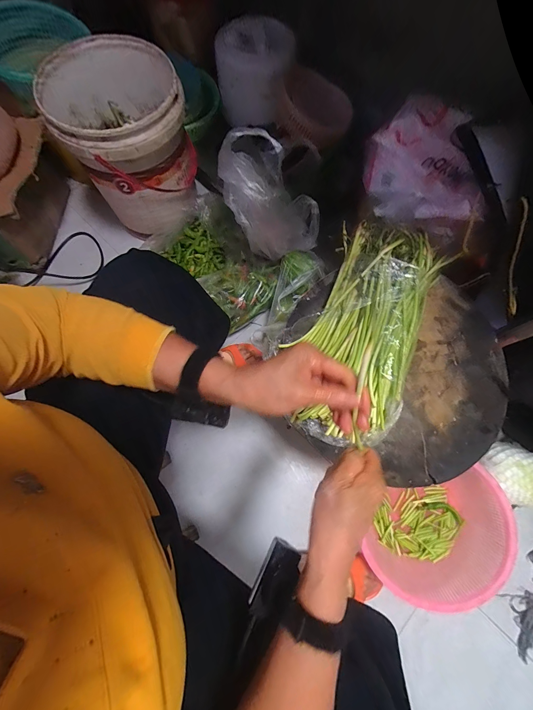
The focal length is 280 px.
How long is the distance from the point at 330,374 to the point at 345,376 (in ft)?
0.051

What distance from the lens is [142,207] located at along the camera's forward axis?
0.798 m

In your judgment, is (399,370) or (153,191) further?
(153,191)

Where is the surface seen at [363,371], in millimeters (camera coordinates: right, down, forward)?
(165, 29, 480)

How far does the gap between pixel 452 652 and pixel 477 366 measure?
0.708 meters

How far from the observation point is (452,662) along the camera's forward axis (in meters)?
0.672

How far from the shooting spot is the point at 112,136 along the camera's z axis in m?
0.599

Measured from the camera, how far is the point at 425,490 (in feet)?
2.434

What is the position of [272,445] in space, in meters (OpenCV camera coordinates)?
(0.017, 0.252, 0.787)

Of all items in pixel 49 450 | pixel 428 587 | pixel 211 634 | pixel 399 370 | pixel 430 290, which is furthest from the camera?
pixel 428 587

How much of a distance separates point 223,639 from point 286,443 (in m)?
0.459

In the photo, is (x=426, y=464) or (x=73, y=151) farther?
(x=73, y=151)

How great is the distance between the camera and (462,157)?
0.525 m

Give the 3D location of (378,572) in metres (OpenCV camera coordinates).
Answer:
(0.261, 0.506, 0.656)

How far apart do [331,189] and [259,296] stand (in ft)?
1.459

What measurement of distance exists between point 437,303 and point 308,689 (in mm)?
580

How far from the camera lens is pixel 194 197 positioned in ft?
2.705

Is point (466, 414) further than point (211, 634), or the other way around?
point (466, 414)

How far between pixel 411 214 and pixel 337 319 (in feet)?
0.899

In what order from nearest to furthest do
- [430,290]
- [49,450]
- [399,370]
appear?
[49,450], [399,370], [430,290]

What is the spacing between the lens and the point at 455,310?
1.820 ft

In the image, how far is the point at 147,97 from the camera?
0.764m

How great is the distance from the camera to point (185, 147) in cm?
71.1
